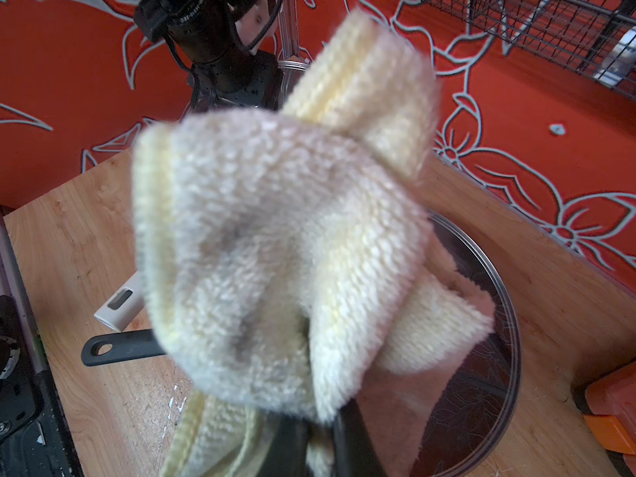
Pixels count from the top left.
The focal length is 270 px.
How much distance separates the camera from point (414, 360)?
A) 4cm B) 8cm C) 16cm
B)
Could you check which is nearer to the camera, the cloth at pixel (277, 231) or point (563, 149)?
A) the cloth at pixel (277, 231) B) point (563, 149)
A)
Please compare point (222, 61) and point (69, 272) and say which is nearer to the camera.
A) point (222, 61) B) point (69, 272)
A)
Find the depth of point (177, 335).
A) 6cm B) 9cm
A)
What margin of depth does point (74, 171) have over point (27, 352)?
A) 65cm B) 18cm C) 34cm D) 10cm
B)
